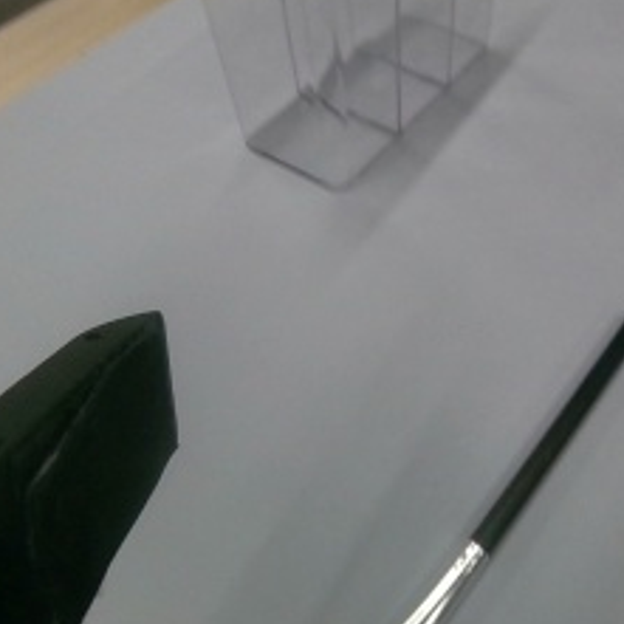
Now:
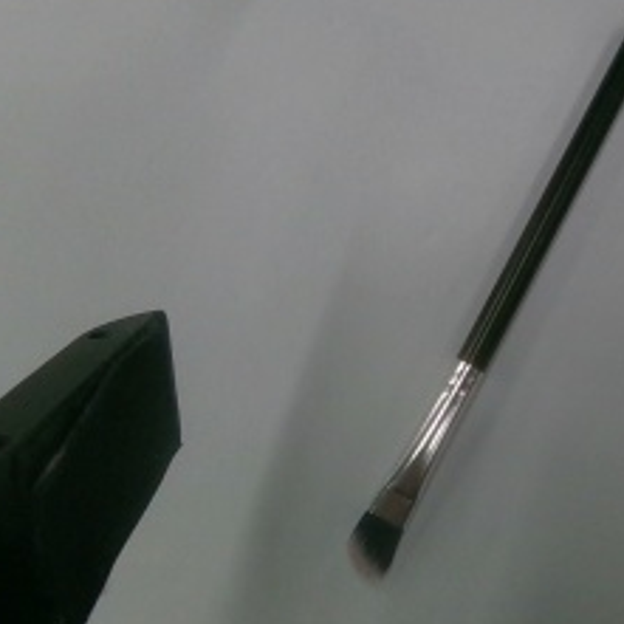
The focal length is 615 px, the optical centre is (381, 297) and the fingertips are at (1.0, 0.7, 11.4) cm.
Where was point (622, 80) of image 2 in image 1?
[619, 351]
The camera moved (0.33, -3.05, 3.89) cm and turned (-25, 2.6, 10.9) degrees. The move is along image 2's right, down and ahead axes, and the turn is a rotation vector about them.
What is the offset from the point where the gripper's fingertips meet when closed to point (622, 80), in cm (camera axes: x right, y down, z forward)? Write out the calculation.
Same point in image 1: (619, 351)
Lens distortion: small
Without the rotation = (619, 351) rotated by (25, -2.6, -10.9) degrees = (583, 28)
Parallax in y = 28 − 80 = -52 px
Pixels from centre = 28 − 297 = -269 px
Depth = (focal length × move down − pixels from centre × move ahead) ÷ parallax = (615 × (-3.05) − (-269) × 3.89) ÷ (-52) = (-1875.75 − (-1046.41)) ÷ (-52) = -829.34 ÷ (-52) = 15.9 cm
Right of the camera = (x − centre x) × depth ÷ focal length = (622 − 381) × 15.9 ÷ 615 = 6.2 cm
Down from the camera = (y − centre y) × depth ÷ focal length = (80 − 297) × 15.9 ÷ 615 = -5.6 cm
From the fingertips = (right, down, depth) − fingertips = (6.2, -5.6, 15.9) − (1.0, 0.7, 11.4) = (5.2, -6.3, 4.5) cm
Would closing now pinch that exact spot? no
